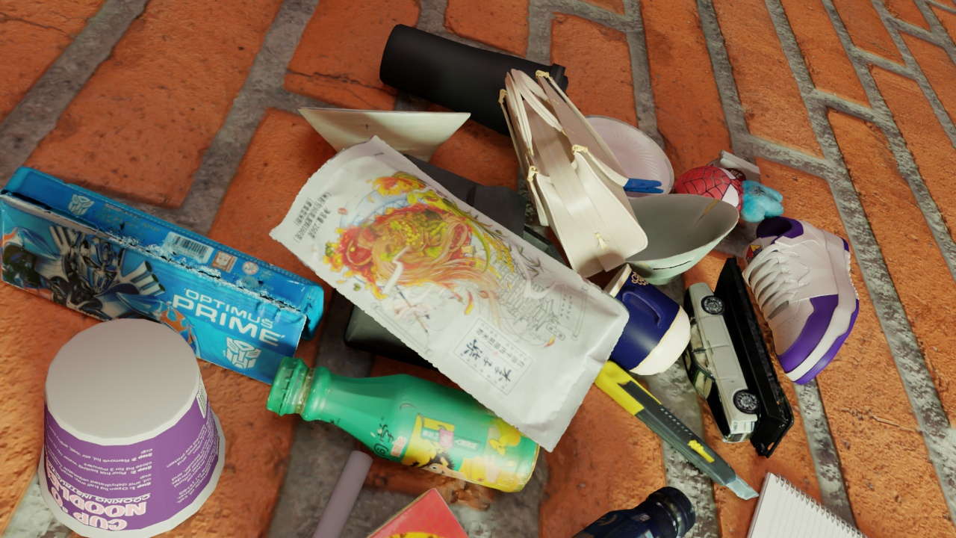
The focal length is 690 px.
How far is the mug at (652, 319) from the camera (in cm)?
66.3
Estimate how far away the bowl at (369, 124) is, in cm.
71.3
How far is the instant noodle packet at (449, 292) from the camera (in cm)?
54.2
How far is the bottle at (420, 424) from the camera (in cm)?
54.1
